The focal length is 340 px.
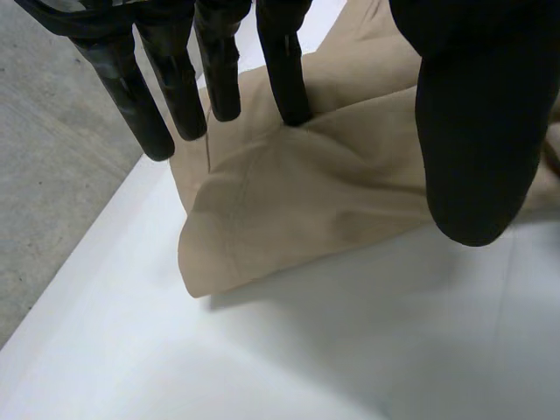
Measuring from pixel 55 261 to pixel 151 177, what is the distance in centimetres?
18.9

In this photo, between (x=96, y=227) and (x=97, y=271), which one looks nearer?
(x=97, y=271)

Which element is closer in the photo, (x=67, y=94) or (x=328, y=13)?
(x=328, y=13)

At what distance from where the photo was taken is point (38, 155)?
47.6cm

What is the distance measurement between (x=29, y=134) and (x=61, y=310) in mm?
250

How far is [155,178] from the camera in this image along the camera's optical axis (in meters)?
0.46

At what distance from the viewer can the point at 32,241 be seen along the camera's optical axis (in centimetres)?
47.2

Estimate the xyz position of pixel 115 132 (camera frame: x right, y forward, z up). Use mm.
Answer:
(-264, 544, 128)

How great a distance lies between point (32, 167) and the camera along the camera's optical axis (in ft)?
1.55

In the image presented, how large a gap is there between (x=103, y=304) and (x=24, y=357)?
14.2 centimetres

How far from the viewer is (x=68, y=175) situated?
0.50 metres

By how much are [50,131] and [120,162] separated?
102 millimetres

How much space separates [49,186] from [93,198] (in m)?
0.06

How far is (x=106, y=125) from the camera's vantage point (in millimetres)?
535

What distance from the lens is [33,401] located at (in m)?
0.32

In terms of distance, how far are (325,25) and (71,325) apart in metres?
0.42

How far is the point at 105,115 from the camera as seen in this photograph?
53.4cm

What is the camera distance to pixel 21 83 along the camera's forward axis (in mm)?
463

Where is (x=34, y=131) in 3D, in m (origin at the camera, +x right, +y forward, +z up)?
(-0.342, 0.473, 0.113)

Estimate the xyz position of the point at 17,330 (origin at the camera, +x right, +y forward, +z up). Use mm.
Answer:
(-349, 452, -156)
